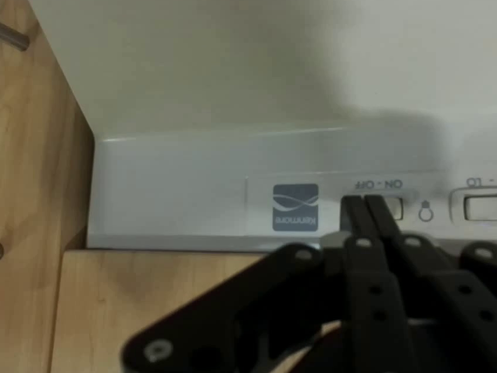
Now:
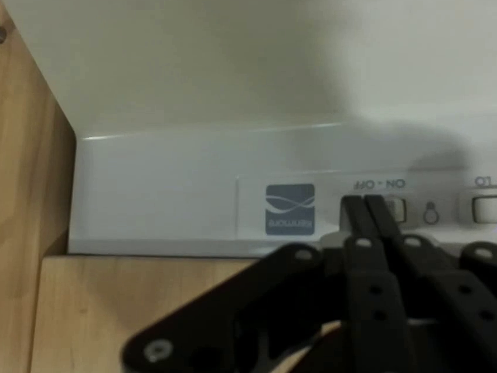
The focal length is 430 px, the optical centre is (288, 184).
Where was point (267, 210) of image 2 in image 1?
[274, 208]
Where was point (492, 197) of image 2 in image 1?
[481, 197]
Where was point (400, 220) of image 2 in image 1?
[397, 218]
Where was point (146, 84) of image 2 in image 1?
[163, 90]
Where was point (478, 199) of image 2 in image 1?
[469, 198]
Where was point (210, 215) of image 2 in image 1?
[220, 212]
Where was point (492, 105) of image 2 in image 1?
[482, 111]
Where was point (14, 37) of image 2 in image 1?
[39, 43]
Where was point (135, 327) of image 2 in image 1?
[150, 316]
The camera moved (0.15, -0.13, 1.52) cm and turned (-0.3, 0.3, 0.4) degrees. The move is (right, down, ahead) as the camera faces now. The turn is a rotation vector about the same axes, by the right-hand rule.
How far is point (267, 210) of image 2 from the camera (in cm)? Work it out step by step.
Match in image 1: (274, 208)
Lens distortion: small
With the camera's turn undone = (274, 208) rotated by (0.3, -0.3, -0.4) degrees = (272, 206)
Parallax in x = 272 - 267 = 5 px, too small to triangulate
Depth by eye: about 20.3 cm
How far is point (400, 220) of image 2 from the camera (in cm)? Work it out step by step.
Match in image 1: (397, 218)
Lens distortion: small
With the camera's turn undone = (397, 218) rotated by (0.3, -0.3, -0.4) degrees = (395, 215)
Parallax in x = 395 - 400 = -5 px, too small to triangulate
Depth by eye: about 18.4 cm
